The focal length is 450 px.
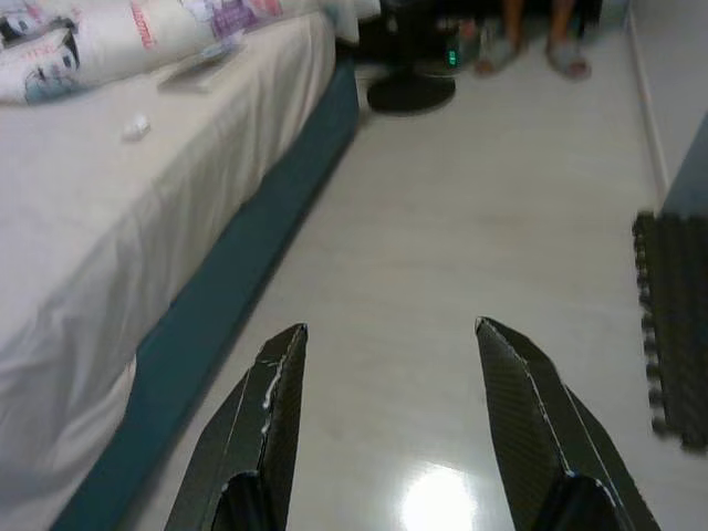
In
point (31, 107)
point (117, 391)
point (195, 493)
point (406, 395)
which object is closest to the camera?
point (195, 493)

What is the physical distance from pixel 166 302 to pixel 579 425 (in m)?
0.807

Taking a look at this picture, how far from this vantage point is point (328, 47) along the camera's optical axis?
1.205m

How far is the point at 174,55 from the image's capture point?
1081 millimetres

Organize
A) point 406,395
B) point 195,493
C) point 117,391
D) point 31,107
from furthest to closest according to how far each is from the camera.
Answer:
point 31,107 → point 406,395 → point 117,391 → point 195,493

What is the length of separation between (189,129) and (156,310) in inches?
13.43

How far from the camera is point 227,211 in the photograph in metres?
0.914

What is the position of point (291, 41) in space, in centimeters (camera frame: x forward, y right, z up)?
(107.1, -15.7, 53.0)

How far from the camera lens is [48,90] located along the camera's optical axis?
3.312 feet

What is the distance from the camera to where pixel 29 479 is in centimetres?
58.7

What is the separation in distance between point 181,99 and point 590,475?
1031mm

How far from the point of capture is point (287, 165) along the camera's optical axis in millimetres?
1103

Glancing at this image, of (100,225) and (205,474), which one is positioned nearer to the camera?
(205,474)

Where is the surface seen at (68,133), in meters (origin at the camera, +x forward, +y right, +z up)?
(0.916, -0.586, 0.268)

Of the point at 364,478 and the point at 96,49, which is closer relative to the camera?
the point at 364,478

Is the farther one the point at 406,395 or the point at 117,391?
the point at 406,395

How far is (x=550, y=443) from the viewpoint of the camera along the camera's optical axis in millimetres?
72

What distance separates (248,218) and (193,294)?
217 millimetres

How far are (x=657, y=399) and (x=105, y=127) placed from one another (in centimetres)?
115.1

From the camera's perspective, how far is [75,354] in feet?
2.110

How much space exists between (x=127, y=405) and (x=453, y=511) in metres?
0.553

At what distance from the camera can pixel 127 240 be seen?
71.4cm

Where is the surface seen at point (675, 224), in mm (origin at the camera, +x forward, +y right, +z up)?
(1030, 723, 94)
